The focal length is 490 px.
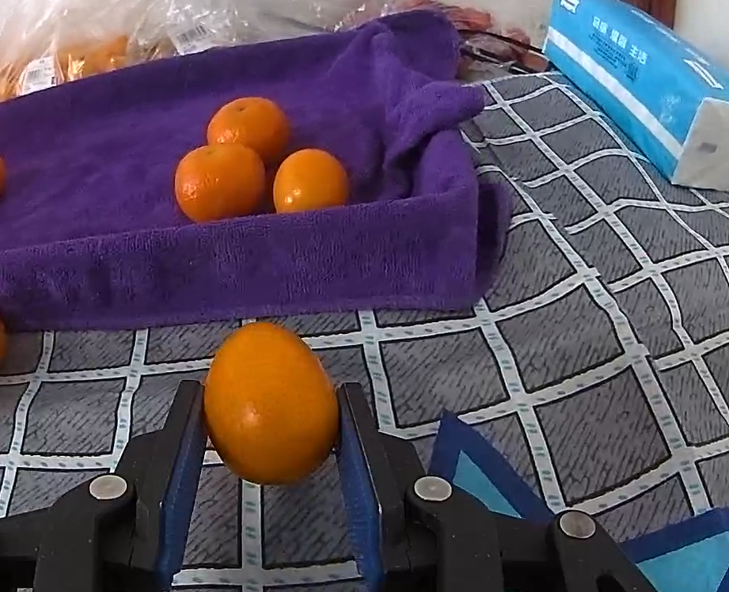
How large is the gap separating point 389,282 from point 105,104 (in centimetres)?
25.5

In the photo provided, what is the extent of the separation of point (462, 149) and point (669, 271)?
0.100m

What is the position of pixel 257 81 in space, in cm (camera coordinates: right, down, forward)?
(-6.7, -14.4, 29.8)

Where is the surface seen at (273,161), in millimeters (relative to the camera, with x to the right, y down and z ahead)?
(-43, -66, 228)

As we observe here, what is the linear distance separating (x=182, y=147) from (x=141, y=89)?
0.082 m

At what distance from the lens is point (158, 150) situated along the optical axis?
10.07 inches

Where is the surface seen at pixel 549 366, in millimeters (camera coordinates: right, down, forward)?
(61, 23, 150)

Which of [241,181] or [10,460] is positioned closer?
[10,460]

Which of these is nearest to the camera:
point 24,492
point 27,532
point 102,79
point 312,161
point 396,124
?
point 27,532

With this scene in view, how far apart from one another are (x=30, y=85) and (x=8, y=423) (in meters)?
0.357

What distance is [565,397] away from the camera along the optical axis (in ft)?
0.467

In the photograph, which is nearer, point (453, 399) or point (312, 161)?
point (453, 399)

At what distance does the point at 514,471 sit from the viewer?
0.130m

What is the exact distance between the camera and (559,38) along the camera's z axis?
28.6 centimetres

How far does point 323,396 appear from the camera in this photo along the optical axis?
108 millimetres

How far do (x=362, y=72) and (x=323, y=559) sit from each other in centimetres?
26.5

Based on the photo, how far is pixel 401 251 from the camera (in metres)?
0.163

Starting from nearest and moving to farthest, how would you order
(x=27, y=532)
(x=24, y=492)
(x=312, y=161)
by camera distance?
(x=27, y=532)
(x=24, y=492)
(x=312, y=161)

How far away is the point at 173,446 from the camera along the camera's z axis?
0.087 meters

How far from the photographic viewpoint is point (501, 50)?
332 millimetres

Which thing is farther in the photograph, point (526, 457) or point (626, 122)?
point (626, 122)

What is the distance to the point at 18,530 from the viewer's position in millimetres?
61

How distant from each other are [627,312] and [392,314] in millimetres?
88
